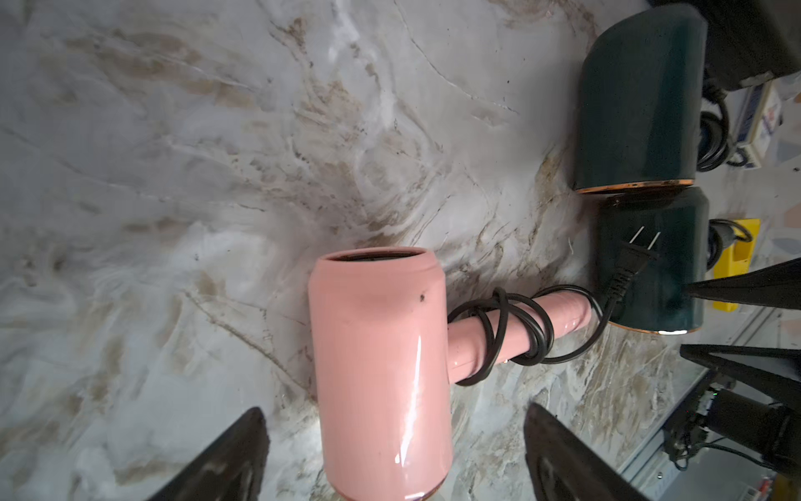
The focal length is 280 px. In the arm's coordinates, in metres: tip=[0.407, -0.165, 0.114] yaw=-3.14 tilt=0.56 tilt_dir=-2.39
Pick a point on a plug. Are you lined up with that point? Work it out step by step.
Plug: pixel (635, 254)
Going straight down, the gripper lands at: (365, 374)
Offset right in the picture ≈ 0.241 m
Offset up in the picture ≈ 0.040 m
Picture right, in the arm's axes = (cos(yaw), sin(yaw)) = (cos(-3.14), sin(-3.14)) = (-1.000, -0.002)
Picture up, in the arm's axes = (-sin(yaw), cos(yaw)) = (0.002, -1.000)
Move = offset right * picture right + offset up * picture up = 0.241 * (-1.000, -0.002) + 0.040 * (0.002, -1.000) = (-0.241, -0.040) m
New position = tip + move = (0.407, -0.165) + (-0.241, -0.040) = (0.166, -0.205) m
Length of the move = sqrt((-0.241)^2 + (-0.040)^2) = 0.244 m
Lined up (within 0.02 m)? 0.244 >= 0.02, so no
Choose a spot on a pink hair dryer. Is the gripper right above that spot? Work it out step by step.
Pink hair dryer: pixel (390, 352)
Going straight down, the gripper lands at: (365, 374)
Offset right in the picture ≈ 0.010 m
Offset up in the picture ≈ 0.010 m
Picture right, in the arm's axes = (cos(yaw), sin(yaw)) = (cos(-3.14), sin(-3.14)) = (-1.000, -0.002)
Picture up, in the arm's axes = (-sin(yaw), cos(yaw)) = (0.002, -1.000)
Move = offset right * picture right + offset up * picture up = 0.010 * (-1.000, -0.002) + 0.010 * (0.002, -1.000) = (-0.010, -0.010) m
New position = tip + move = (0.407, -0.165) + (-0.010, -0.010) = (0.397, -0.175) m
Length of the move = sqrt((-0.010)^2 + (-0.010)^2) = 0.014 m
Lined up (within 0.02 m)? 0.014 < 0.02, so yes
